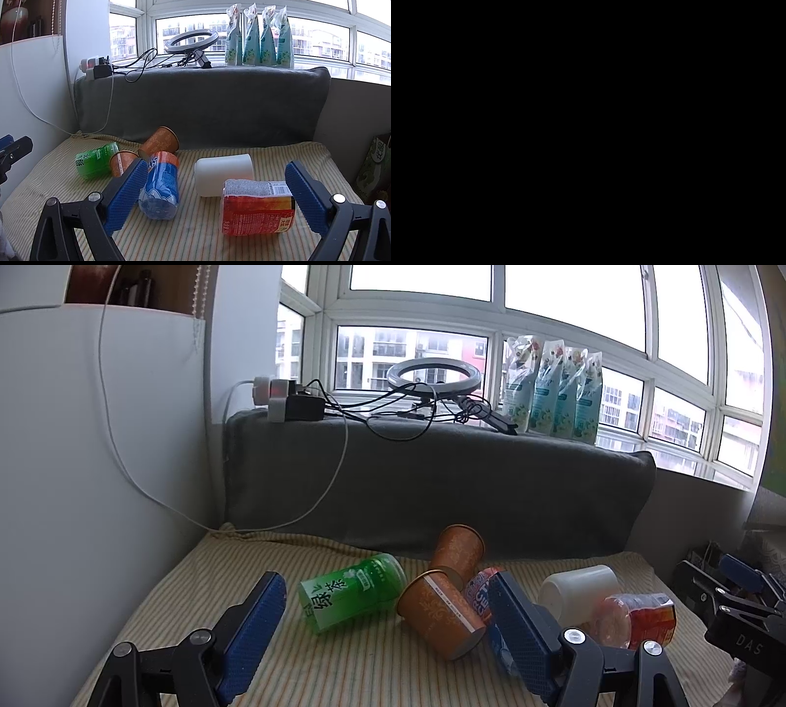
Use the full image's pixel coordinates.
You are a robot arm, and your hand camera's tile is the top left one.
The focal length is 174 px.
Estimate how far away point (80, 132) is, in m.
0.534
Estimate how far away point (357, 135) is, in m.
0.461
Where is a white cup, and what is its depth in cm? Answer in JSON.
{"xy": [224, 174], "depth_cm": 27.8}
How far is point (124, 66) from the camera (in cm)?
55.1
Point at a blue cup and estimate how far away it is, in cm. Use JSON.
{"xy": [160, 185], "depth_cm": 25.2}
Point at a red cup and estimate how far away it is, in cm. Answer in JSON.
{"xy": [159, 142], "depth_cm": 39.0}
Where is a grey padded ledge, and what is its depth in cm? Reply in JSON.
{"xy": [202, 103], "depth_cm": 47.1}
